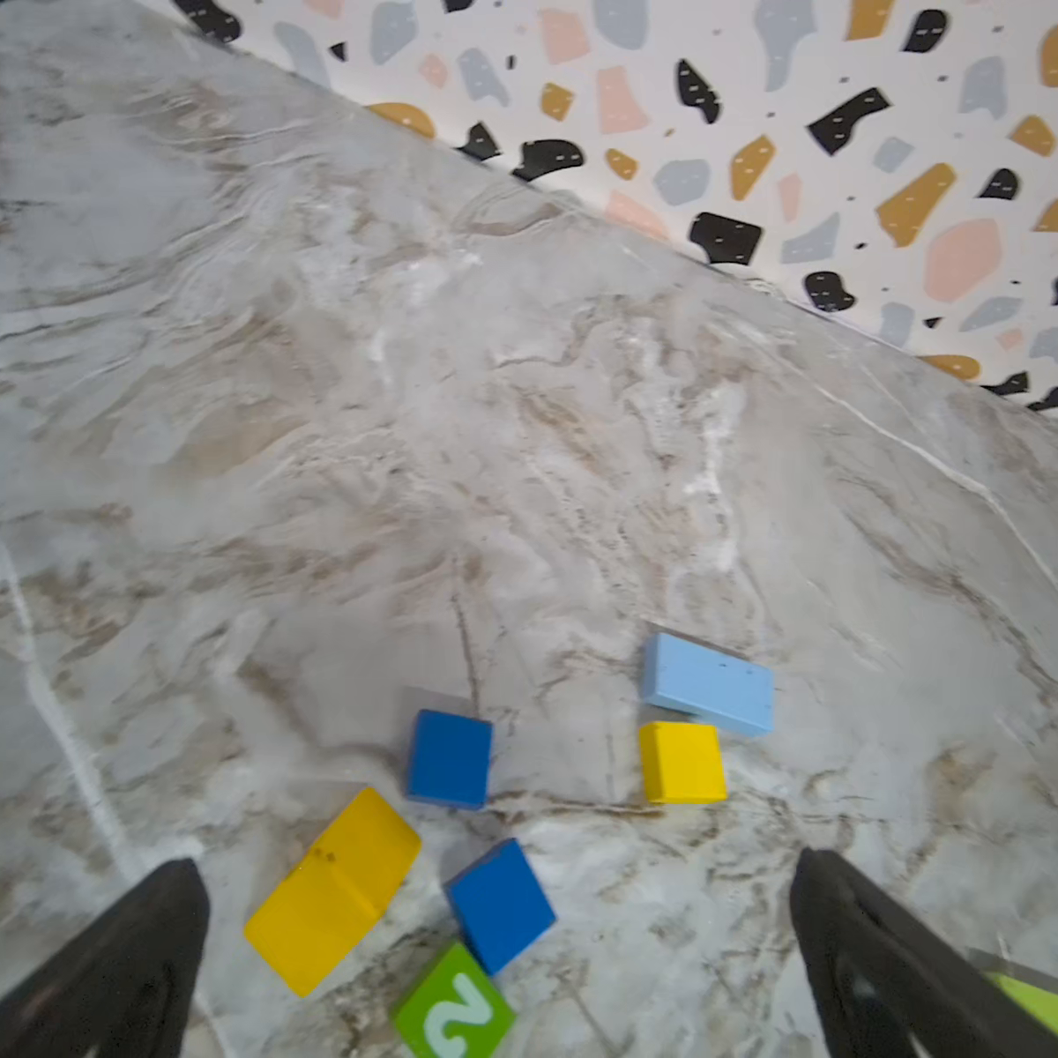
| the yellow cube @ (681, 747) aperture needed | 3.5 centimetres. |
| nearer the camera, the green cube @ (452, 1019) or the yellow cube @ (681, 747) | The green cube. |
